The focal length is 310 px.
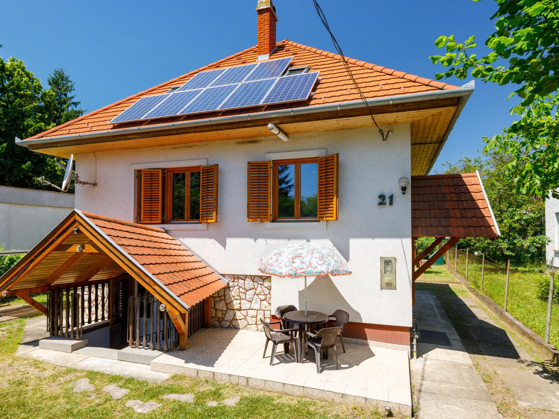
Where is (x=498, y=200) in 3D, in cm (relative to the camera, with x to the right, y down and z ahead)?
(1339, -59, 1873)

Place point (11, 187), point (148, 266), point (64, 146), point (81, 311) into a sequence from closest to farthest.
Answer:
1. point (148, 266)
2. point (81, 311)
3. point (64, 146)
4. point (11, 187)

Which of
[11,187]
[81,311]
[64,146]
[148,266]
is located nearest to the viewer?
[148,266]

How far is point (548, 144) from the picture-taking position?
505 centimetres

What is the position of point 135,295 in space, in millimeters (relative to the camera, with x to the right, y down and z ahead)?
(-3080, 1835, 6646)

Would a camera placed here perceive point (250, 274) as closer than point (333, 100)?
No

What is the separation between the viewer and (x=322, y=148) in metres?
7.44

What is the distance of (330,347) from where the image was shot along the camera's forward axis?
580cm

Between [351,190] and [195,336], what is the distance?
203 inches

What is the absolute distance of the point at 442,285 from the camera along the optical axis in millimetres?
15249

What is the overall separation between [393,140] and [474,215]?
94.5 inches

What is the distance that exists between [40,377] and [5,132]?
2858 cm

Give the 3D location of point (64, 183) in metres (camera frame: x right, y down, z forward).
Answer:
(-5.82, -0.71, 8.37)

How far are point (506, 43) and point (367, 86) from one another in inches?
169

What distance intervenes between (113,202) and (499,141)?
34.7 feet

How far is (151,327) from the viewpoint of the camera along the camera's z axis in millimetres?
6415

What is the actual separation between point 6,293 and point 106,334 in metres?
2.48

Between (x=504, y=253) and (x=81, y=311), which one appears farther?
(x=504, y=253)

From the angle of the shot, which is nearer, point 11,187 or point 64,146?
point 64,146

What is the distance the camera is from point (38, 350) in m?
6.86

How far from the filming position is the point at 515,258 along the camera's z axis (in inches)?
721

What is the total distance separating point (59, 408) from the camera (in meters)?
4.65

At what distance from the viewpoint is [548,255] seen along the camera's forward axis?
54.2 ft
